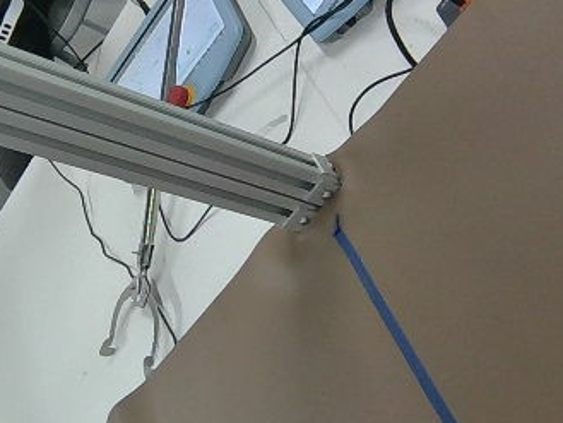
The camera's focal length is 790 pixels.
[request] From this vantage point, how far off is the surface at (x=368, y=295), in meters? Leave out the unit.
[reply] 0.641
[request] How far back from the lens is the surface at (x=361, y=389), in meters? Leave out the unit.
[reply] 0.628
[request] Please tell me whether the surface at (x=526, y=254) or the surface at (x=154, y=303) is farther from the camera.
[reply] surface at (x=154, y=303)
[request] What's the depth to the surface at (x=500, y=19), in meters? Leave out the unit.
[reply] 0.604
[request] What is the distance between the camera and the surface at (x=5, y=141), in meters? Leave out the unit.
[reply] 0.520
[request] Roughly how far is the surface at (x=154, y=303) from the surface at (x=368, y=295) in the actual scene, in meters? Leave out the unit.
[reply] 0.470
